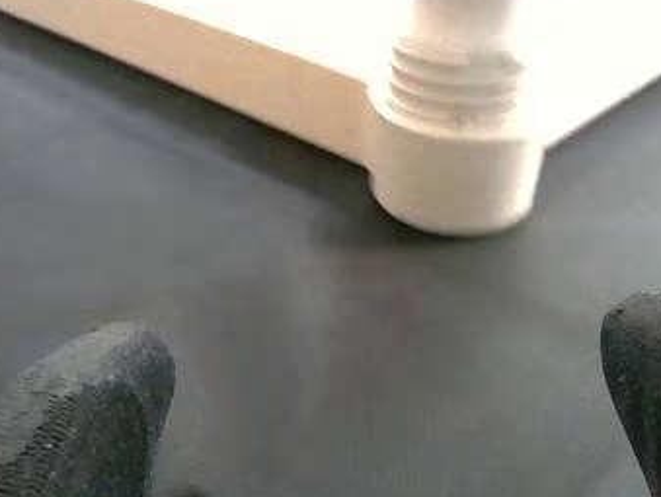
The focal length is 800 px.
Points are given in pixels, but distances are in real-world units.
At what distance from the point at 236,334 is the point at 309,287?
0.028 meters

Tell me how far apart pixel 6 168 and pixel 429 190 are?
164mm

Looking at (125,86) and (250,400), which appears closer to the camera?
(250,400)

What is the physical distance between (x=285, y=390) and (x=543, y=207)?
0.125 metres

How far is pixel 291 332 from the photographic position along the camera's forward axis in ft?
0.722

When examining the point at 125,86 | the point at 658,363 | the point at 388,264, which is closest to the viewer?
the point at 658,363

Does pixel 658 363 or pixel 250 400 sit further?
pixel 250 400

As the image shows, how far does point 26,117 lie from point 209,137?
0.084 meters

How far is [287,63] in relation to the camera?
0.297 m

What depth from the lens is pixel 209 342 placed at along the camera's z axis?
219mm

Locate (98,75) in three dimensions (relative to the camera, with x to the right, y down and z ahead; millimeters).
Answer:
(-108, -81, 369)

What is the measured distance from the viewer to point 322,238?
0.851 feet

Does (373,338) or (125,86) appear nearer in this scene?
(373,338)

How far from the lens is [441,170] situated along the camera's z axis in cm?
24.3

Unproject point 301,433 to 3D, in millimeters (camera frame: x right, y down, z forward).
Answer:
(-7, 45, 189)

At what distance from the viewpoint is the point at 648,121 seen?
0.342 metres

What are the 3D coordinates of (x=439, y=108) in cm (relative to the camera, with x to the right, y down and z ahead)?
(3.2, -4.1, 23.3)

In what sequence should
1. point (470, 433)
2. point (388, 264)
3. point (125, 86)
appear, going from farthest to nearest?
point (125, 86) > point (388, 264) > point (470, 433)

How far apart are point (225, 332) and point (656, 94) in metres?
0.253

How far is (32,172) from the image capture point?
0.298 meters

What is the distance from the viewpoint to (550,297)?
236 mm

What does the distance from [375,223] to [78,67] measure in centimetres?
19.0

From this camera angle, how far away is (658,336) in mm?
87
